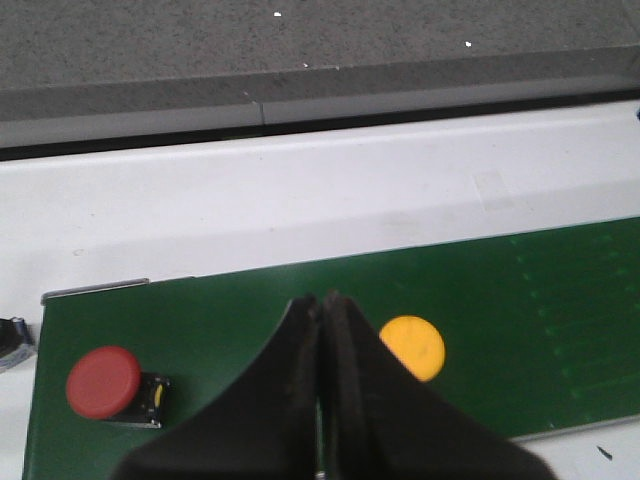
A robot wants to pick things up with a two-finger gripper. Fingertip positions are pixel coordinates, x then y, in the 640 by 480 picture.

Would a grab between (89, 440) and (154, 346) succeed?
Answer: Yes

